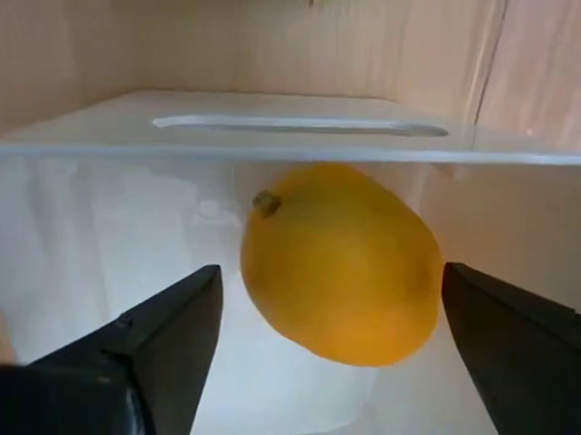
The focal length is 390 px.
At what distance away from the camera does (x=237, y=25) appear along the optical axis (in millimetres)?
121

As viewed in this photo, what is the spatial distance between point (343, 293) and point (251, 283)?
1.09 inches

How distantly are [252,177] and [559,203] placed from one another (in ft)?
0.305

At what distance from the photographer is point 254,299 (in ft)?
0.378

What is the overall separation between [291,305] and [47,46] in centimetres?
10.4

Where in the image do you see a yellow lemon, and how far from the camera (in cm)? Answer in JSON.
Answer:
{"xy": [343, 280], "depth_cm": 10.2}

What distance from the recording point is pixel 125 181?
135mm

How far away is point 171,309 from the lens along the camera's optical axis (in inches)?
3.02

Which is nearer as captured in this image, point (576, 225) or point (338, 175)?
point (576, 225)

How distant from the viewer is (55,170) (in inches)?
5.09

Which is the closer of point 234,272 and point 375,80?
point 375,80

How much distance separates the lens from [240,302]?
0.543 feet

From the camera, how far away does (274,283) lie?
0.353 ft

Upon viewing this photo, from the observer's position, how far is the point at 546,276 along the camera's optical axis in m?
0.099

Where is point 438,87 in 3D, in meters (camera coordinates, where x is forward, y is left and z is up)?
(0.141, -0.054, 0.047)

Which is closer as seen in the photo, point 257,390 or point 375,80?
point 375,80

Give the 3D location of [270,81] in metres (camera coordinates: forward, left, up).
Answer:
(0.130, 0.007, 0.045)

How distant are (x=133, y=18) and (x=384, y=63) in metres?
0.081
